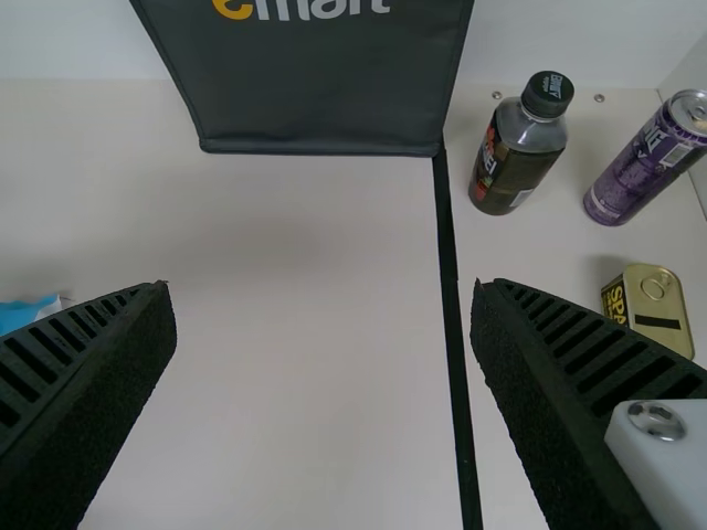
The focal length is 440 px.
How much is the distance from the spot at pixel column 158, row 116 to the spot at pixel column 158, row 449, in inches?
16.1 inches

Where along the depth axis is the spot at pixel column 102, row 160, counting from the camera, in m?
0.535 metres

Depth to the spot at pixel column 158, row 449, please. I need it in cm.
39.8 centimetres

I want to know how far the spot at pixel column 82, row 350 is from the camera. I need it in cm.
8.2 centimetres

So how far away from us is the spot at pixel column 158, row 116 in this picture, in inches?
22.2 inches

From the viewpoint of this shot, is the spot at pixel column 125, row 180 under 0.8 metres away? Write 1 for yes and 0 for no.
1

